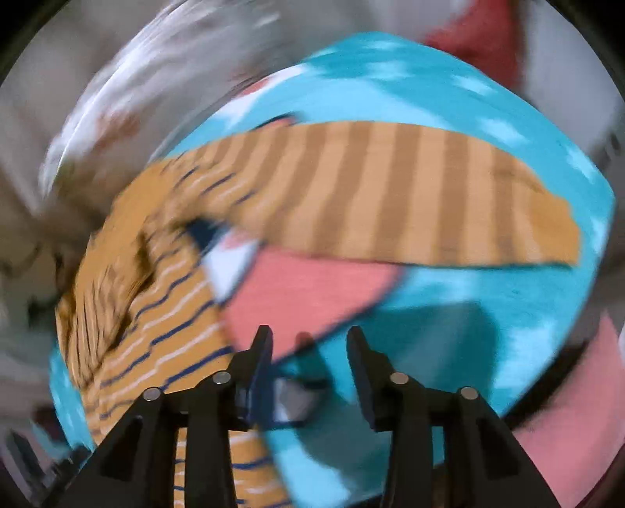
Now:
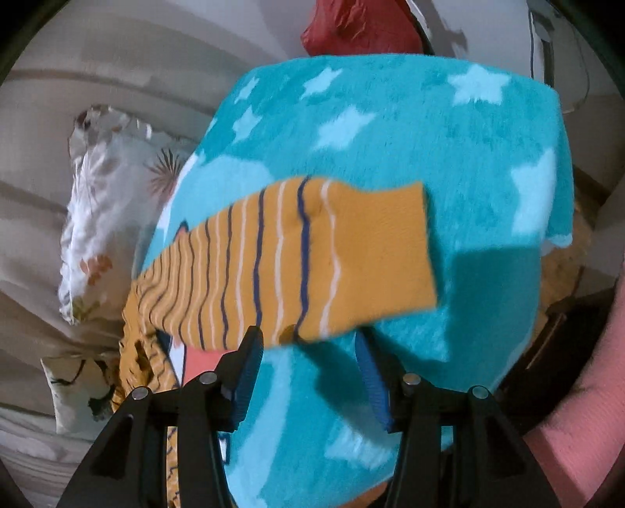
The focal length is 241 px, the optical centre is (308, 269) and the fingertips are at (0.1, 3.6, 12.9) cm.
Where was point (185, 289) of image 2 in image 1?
[289, 178]
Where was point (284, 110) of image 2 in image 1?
[439, 83]
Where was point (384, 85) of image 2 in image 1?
[532, 124]
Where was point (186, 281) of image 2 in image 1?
[292, 170]
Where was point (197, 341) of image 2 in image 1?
[307, 240]
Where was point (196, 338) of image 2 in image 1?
[308, 236]
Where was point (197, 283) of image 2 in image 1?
[321, 176]
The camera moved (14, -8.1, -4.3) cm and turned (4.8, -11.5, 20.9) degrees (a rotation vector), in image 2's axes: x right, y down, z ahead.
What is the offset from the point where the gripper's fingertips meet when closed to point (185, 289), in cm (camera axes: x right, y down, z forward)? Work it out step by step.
Same point in image 1: (289, 178)
Lens distortion: too large to triangulate
Estimated depth ≈ 25.4 cm
Right of the camera ≈ -14.4 cm
Down from the camera ≈ 2.4 cm
From the fingertips = (right, down, depth) - fingertips = (-14.4, 2.4, 25.4) - (0.1, 3.6, 12.9) = (-14.5, -1.2, 12.5) cm
Between the fingers? no
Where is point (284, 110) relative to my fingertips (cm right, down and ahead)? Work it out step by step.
Same point in image 1: (439, 83)
Lens distortion: too large to triangulate
Estimated depth ≈ 23.0 cm
Right of the camera ≈ -2.7 cm
Down from the camera ≈ -18.1 cm
From the fingertips = (right, down, depth) - fingertips = (-2.7, -18.1, 23.0) - (0.1, 3.6, 12.9) = (-2.8, -21.7, 10.1) cm
Between the fingers? no
